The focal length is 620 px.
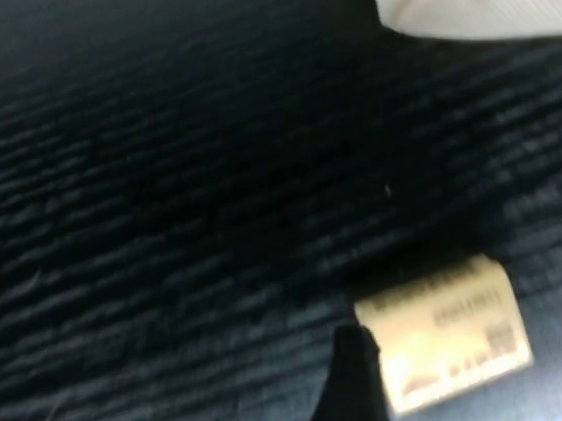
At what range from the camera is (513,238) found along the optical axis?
140 mm

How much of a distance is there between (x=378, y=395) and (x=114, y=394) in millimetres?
76

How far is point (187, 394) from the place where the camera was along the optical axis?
5.47 inches

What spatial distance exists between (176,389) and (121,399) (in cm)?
1.2

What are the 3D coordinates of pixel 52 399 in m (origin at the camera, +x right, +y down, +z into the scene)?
(-0.051, 0.042, 0.138)

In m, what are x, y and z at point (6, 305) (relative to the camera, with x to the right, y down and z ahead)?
(-0.060, 0.021, 0.136)

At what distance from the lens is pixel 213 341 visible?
0.454 feet

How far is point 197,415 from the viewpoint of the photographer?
139mm

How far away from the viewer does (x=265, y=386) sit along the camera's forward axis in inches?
5.50

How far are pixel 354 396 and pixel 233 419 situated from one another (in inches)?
2.46

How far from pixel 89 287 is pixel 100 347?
0.014 m

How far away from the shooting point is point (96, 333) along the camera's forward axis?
137mm

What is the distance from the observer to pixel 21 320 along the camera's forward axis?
136 millimetres

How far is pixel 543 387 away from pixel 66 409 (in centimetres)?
10.8

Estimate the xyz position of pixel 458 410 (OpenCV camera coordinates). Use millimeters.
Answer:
(40, 46, 141)

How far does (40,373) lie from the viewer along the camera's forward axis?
13.7 cm

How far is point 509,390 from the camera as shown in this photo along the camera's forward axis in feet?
0.465
